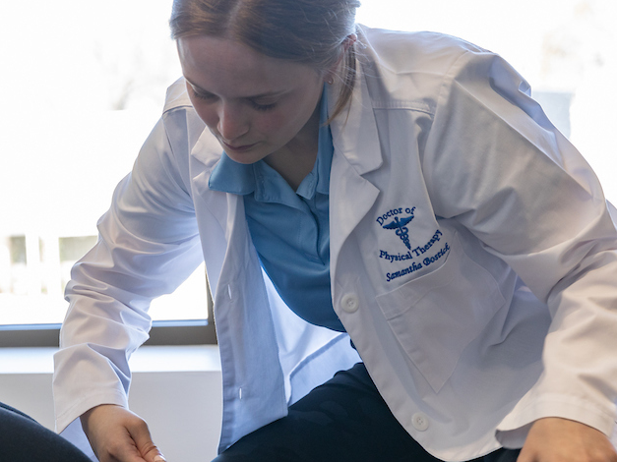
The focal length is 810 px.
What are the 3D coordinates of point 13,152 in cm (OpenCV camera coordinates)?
(-68, -18, 180)

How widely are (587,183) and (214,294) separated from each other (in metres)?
0.50

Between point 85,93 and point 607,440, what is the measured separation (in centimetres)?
130

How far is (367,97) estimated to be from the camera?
3.49 feet

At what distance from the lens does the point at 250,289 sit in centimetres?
115

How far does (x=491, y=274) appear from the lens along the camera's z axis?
1098mm

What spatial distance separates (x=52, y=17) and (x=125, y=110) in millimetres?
271

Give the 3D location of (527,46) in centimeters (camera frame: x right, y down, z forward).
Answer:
(42, -36, 160)

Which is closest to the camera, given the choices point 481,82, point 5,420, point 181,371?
point 5,420

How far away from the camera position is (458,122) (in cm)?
100

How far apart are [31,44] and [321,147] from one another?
0.97m

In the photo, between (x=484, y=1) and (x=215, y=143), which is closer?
(x=215, y=143)

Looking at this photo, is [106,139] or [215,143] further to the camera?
[106,139]

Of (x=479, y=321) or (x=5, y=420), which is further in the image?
(x=479, y=321)

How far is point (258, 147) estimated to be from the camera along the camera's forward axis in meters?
1.02

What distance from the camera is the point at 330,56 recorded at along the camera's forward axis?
39.9 inches

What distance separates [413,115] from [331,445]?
1.47ft

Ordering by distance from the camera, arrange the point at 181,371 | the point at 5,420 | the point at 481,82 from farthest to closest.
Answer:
the point at 181,371 → the point at 481,82 → the point at 5,420

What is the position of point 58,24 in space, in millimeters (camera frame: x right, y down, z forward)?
(-556, -462, 1738)

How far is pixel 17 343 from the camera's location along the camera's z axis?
1.82 meters

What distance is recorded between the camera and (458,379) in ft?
3.47

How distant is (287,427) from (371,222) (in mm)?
314

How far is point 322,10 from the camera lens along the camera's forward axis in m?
0.97
